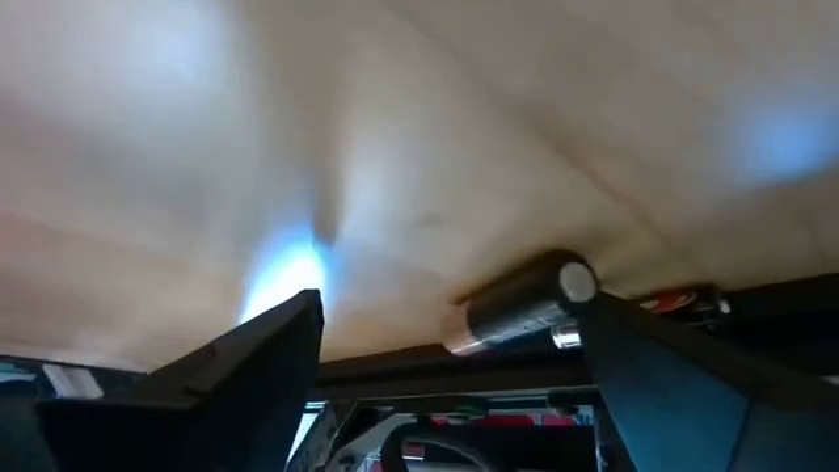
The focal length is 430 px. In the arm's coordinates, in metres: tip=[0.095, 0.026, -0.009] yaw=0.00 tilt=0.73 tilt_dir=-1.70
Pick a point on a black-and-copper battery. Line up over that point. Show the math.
Black-and-copper battery: at (526, 303)
Spot straight below the gripper: (460, 288)
Error right in the image: about 0.014 m
Error up in the image: about 0.013 m (measured parallel to the ground, though from here the point appears below the landing spot)
Image right, in the arm's axes = (cos(yaw), sin(yaw)) = (cos(0.00), sin(0.00)) = (1.000, 0.000)
Image up, in the arm's axes = (-sin(yaw), cos(yaw)) = (0.000, 1.000)
Move = error right * image right + error up * image up = 0.014 * (1.000, 0.000) + 0.013 * (0.000, 1.000) = (0.014, 0.013) m
New position = tip + move = (0.095, 0.026) + (0.014, 0.013) = (0.109, 0.039) m
Length of the move = sqrt(0.014^2 + 0.013^2) = 0.019 m
Already lined up (within 0.02 m)? 0.019 < 0.02, so yes
